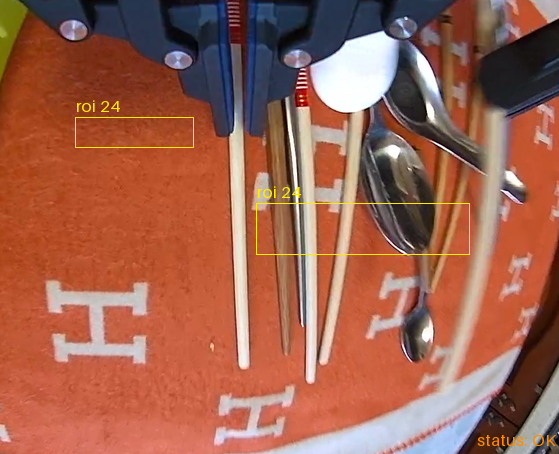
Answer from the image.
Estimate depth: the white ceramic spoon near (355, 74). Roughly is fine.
about 13 cm
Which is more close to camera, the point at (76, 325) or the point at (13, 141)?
the point at (13, 141)
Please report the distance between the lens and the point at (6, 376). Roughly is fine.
about 12 cm
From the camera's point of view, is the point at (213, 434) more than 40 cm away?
no
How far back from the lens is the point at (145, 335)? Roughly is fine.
about 14 cm
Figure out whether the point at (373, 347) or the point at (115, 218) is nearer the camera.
the point at (115, 218)
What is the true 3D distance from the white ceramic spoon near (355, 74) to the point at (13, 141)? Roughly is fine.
about 14 cm
